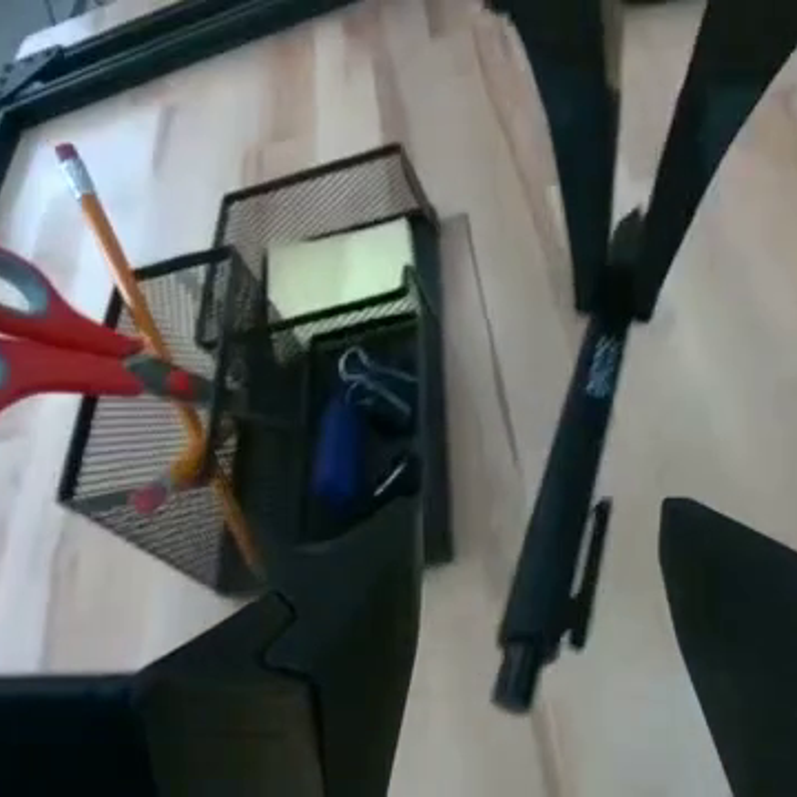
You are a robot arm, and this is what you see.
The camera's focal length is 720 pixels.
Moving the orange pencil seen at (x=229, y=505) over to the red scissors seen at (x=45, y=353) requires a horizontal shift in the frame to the left.
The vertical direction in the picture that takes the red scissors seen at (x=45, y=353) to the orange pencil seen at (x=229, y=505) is down.
